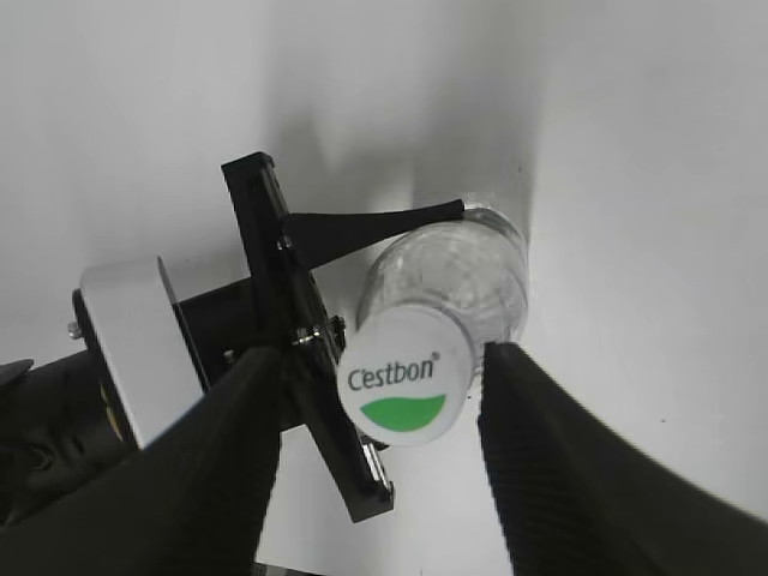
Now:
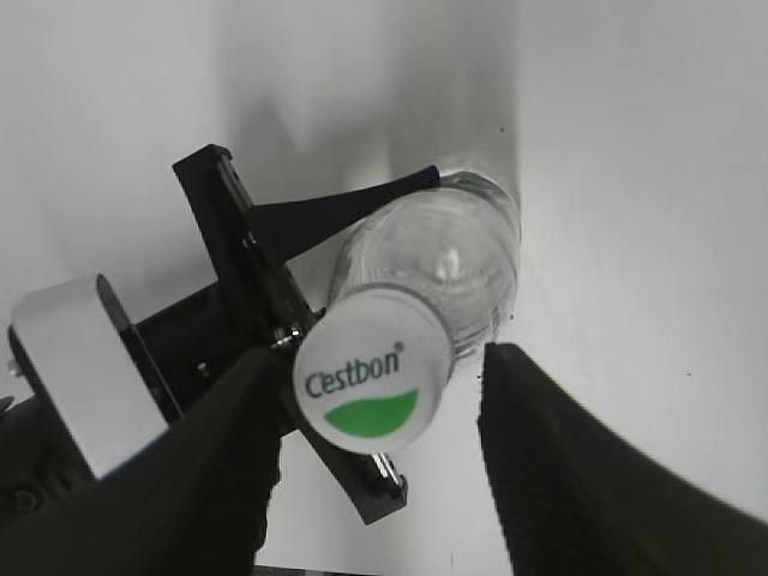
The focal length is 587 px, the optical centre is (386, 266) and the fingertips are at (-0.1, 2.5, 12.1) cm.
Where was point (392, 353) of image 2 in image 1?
[429, 360]
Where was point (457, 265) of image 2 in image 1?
[479, 292]
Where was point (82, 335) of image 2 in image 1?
[142, 307]
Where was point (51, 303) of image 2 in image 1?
[116, 274]
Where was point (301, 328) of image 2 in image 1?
[322, 330]
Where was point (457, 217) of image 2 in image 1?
[480, 249]
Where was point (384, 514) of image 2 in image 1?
[372, 514]
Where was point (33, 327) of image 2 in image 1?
[98, 293]
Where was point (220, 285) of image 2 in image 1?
[252, 280]
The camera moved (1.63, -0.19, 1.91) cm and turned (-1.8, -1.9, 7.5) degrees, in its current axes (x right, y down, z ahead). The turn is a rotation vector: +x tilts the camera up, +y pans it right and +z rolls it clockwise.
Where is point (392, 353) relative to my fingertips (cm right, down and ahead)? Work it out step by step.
Same point in image 1: (429, 360)
Lens distortion: small
Corrected for the turn = (429, 360) rotated by (1.8, 1.9, -7.5) degrees = (459, 334)
Parallax in x = 459 - 392 = 67 px
Pixels from centre = 459 - 386 = 73 px
Depth = (focal length * move right - pixels from centre * move ahead) / parallax = (587 * 1.63 - 73 * 1.91) / 67 = (956.81 - 139.43) / 67 = 817.38 / 67 = 12.2 cm
Right of the camera = (x - centre x) * depth / focal length = (392 - 386) * 12.2 / 587 = 0.1 cm
Down from the camera = (y - centre y) * depth / focal length = (353 - 266) * 12.2 / 587 = 1.8 cm
Offset = (right, down, depth) - fingertips = (0.1, 1.8, 12.2) - (-0.1, 2.5, 12.1) = (0.2, -0.7, 0.1) cm
Between the fingers? yes
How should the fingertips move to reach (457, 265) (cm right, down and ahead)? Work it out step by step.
Same point in image 1: (479, 292)
Lens distortion: small
Corrected for the turn = (479, 292) rotated by (1.8, 1.9, -7.5) degrees = (500, 260)
Parallax in x = 500 - 457 = 43 px
Pixels from centre = 500 - 386 = 114 px
Depth = (focal length * move right - pixels from centre * move ahead) / parallax = (587 * 1.63 - 114 * 1.91) / 43 = (956.81 - 217.74) / 43 = 739.07 / 43 = 17.2 cm
Right of the camera = (x - centre x) * depth / focal length = (457 - 386) * 17.2 / 587 = 2.1 cm
Down from the camera = (y - centre y) * depth / focal length = (265 - 266) * 17.2 / 587 = 0.0 cm
Offset = (right, down, depth) - fingertips = (2.1, 0.0, 17.2) - (-0.1, 2.5, 12.1) = (2.2, -2.5, 5.1) cm
Between the fingers? no
